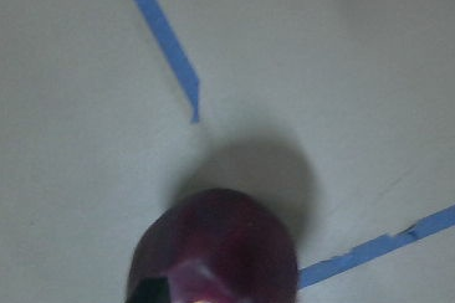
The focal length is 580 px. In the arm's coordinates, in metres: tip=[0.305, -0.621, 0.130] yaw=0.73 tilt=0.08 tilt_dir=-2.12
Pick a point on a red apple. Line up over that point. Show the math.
Red apple: pixel (224, 252)
Where the gripper would land: (344, 159)
Gap right in the image ≈ -0.048 m
Gap up in the image ≈ -0.022 m
Image right, in the arm's axes = (cos(yaw), sin(yaw)) = (cos(0.73), sin(0.73)) = (0.745, 0.667)
Image up, in the arm's axes = (-sin(yaw), cos(yaw)) = (-0.667, 0.745)
Move = gap right × image right + gap up × image up = -0.048 × (0.745, 0.667) + (-0.022) × (-0.667, 0.745) = (-0.021, -0.048) m
Goal = tip + move = (0.305, -0.621) + (-0.021, -0.048) = (0.284, -0.669) m
Distance to move = √((-0.021)² + (-0.048)²) = 0.052 m
Lined up to begin with (within 0.02 m)? 0.052 ≥ 0.02, so no
